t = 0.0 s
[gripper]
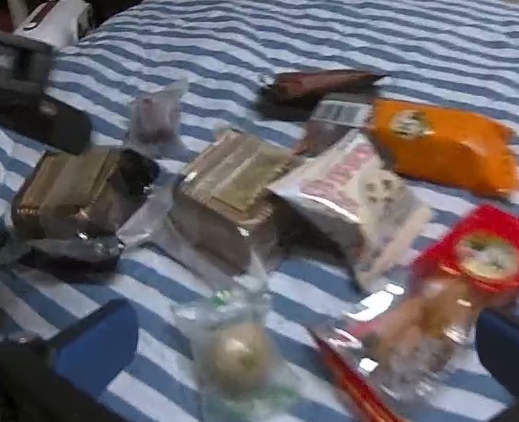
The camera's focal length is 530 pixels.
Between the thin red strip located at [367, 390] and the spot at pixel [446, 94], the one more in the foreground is the thin red strip located at [367, 390].
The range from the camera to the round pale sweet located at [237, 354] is 19.8cm.
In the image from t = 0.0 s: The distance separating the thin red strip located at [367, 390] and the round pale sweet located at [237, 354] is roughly 5.2cm.
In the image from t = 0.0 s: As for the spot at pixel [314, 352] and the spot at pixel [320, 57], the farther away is the spot at pixel [320, 57].
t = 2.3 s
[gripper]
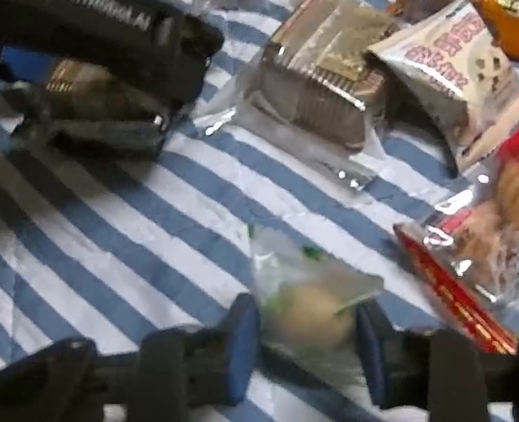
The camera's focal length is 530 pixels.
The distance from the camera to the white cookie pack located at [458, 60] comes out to 19.6cm.
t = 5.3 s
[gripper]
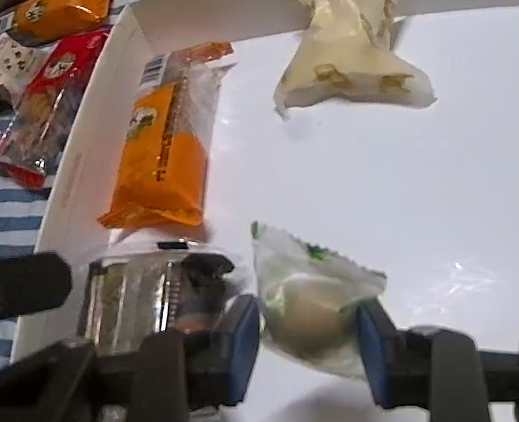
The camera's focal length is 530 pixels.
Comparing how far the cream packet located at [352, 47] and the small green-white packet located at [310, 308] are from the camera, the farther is the cream packet.
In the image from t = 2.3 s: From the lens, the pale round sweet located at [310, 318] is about 13.2cm away.
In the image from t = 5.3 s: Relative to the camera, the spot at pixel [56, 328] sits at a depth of 23.9cm.
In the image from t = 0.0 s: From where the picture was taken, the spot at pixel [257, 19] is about 44.6cm away.
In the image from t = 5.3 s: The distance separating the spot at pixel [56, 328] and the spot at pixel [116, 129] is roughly 12.8cm.
